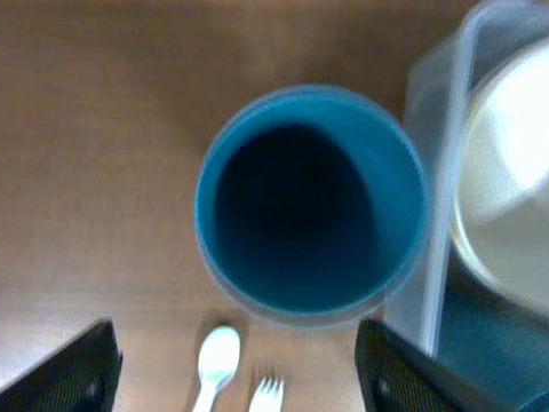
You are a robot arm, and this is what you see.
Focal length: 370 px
**Question:** Work out how far pixel (353, 74) is from the camera's viewpoint. Answer in centimetres.
**Answer:** 30.6 cm

**Question:** How far is pixel (286, 382) from where the picture was taken? Answer in centimetres.
**Answer:** 33.5 cm

**Question:** How far back from the lens is pixel (342, 17)? Answer in centimetres.
**Answer:** 30.0 cm

**Question:** Report the depth value at pixel (42, 205). Answer in centimetres.
**Answer:** 29.9 cm

**Question:** I want to know how far pixel (522, 180) is from the camera. Answer in centimetres.
**Answer:** 29.8 cm

**Question:** distance from camera to pixel (486, 198)? Answer in centimetres.
**Answer:** 29.8 cm

**Question:** Depth estimate for pixel (102, 189), please. Answer in centimetres.
**Answer:** 30.2 cm

